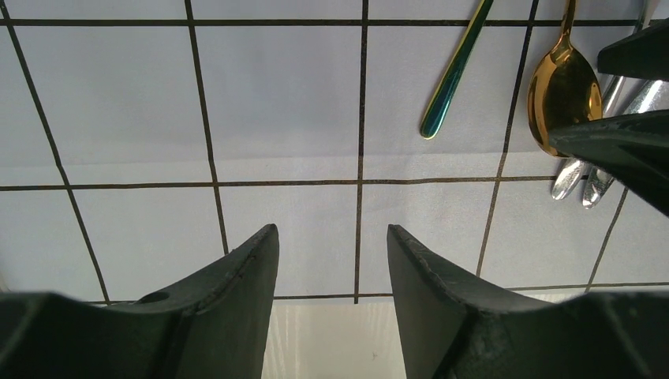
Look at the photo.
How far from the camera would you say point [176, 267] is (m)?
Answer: 0.215 meters
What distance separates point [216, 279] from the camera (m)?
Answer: 0.085 meters
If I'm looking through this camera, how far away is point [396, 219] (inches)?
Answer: 8.2 inches
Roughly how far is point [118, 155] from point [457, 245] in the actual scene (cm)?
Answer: 20.6 centimeters
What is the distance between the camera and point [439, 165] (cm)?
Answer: 19.4 centimeters
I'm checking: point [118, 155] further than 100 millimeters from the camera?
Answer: Yes
